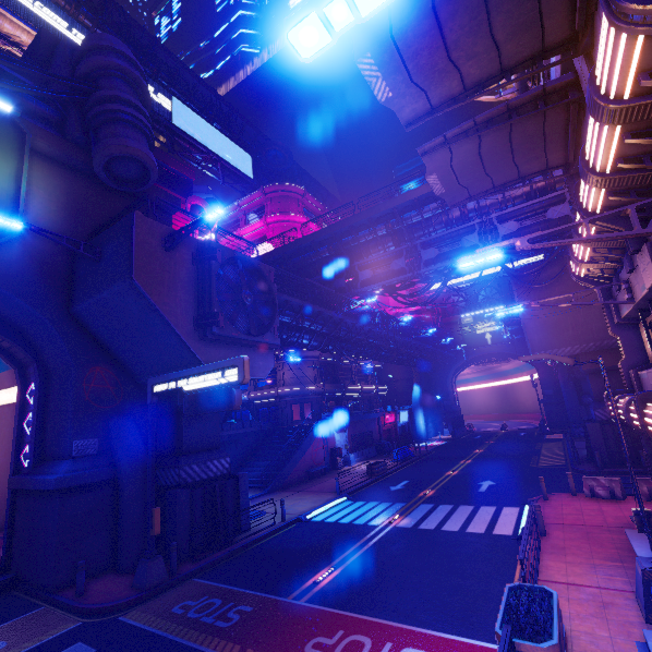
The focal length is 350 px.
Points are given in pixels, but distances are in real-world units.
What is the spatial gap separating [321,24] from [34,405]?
19.7 metres

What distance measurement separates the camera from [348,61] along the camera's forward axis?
217 ft

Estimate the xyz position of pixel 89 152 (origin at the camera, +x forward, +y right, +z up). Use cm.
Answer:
(1745, -1145, 842)

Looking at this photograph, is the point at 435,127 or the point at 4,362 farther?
the point at 435,127

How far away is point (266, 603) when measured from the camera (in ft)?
33.9

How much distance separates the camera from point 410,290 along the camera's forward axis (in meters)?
65.5

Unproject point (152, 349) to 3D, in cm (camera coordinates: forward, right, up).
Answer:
(1507, -742, -102)

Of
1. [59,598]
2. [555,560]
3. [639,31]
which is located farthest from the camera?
[59,598]

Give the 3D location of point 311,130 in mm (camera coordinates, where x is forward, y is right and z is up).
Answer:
(80086, -3225, 44105)

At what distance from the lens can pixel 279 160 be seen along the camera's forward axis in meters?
50.0

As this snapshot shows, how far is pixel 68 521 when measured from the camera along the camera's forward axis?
13257 millimetres

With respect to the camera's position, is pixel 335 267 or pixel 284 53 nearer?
pixel 335 267

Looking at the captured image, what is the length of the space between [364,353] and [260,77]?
72.6 meters

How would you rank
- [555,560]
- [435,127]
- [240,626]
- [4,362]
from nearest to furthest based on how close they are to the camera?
[240,626] < [555,560] < [4,362] < [435,127]

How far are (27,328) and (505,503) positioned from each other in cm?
2389

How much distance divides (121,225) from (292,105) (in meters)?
73.1

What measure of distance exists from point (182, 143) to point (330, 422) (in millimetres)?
38333

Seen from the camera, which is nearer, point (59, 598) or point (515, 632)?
point (515, 632)

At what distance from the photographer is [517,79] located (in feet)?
27.0

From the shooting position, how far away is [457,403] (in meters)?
58.9

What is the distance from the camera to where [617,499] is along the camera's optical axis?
15214 mm

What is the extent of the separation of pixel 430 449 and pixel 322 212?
37394mm

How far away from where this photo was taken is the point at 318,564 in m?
12.7
